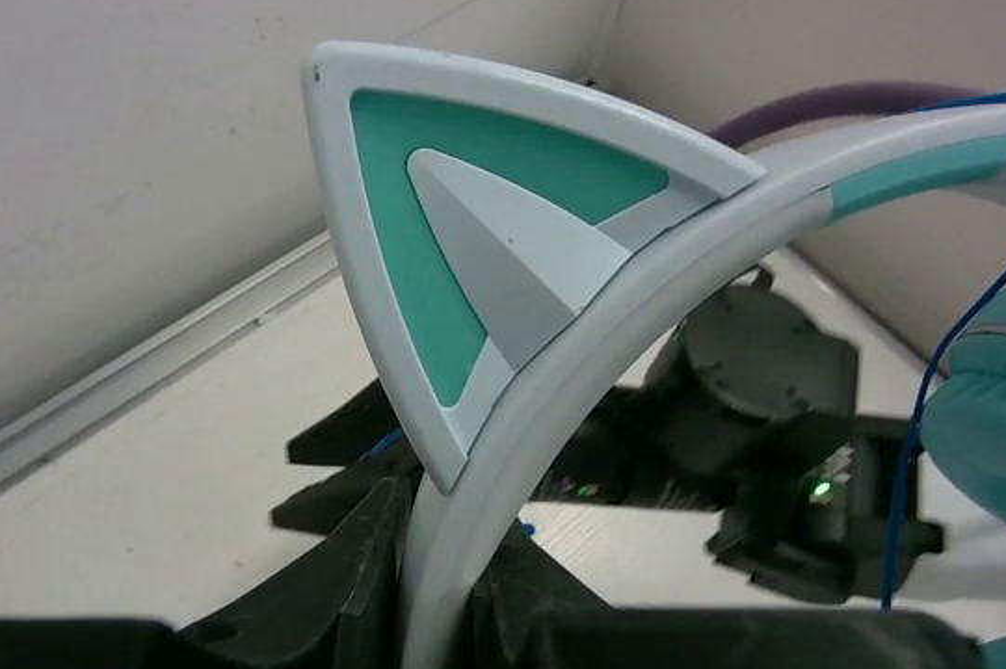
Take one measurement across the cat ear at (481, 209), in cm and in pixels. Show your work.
Real size ≈ 4.7 cm
Opposite edges: (318, 47), (582, 309)
Size in the image = √((582 - 318)² + (309 - 47)²) = 372 px
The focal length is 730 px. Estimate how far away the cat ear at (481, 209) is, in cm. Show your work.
Depth = focal length × real size / size in the image = 730 × 4.7 / 372 = 9.2 cm
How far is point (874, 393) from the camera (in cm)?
73.5
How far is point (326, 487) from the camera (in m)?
0.326
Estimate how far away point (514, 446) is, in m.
0.095
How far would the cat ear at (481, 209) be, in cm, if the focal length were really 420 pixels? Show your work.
Depth = focal length × real size / size in the image = 420 × 4.7 / 372 = 5.3 cm
